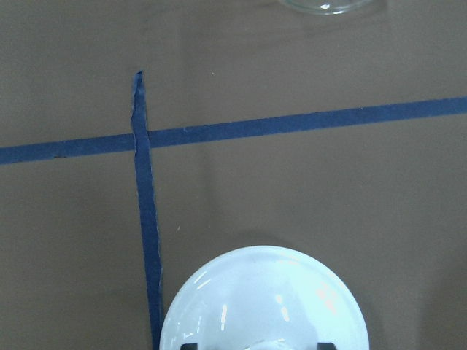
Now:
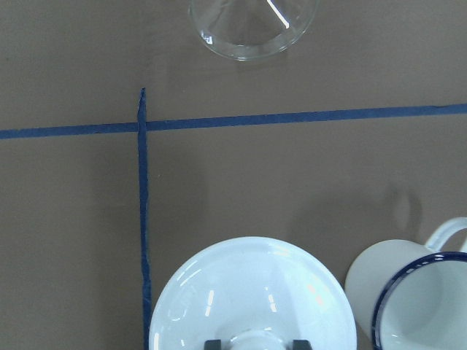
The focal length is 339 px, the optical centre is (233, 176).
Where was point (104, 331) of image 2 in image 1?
out of view
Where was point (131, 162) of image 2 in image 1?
[126, 206]
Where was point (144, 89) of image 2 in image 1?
[140, 73]
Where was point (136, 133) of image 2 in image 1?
[131, 153]
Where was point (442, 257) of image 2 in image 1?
out of view
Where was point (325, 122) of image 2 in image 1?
[461, 114]
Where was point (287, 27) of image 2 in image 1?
out of view
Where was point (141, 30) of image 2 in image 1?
out of view
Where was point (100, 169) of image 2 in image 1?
[67, 224]
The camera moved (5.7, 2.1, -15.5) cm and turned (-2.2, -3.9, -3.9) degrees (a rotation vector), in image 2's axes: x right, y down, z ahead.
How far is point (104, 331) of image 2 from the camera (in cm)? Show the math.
Match in image 1: out of view, so can't triangulate
Estimated depth ≈ 35.2 cm
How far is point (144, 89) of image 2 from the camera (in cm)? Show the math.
Match in image 1: (140, 73)
Lens distortion: small
Corrected for the turn = (140, 73) rotated by (2.2, 3.9, 3.9) degrees = (171, 55)
Disparity in y = 55 - 89 = -34 px
Pixels from centre = 55 - 176 = -121 px
Depth = (focal length × move down - pixels from centre × move ahead) / disparity = (339 × 2.1 - (-121) × (-15.5)) / (-34) = (711.9 - 1875.5) / (-34) = -1163.6 / (-34) = 34.2 cm
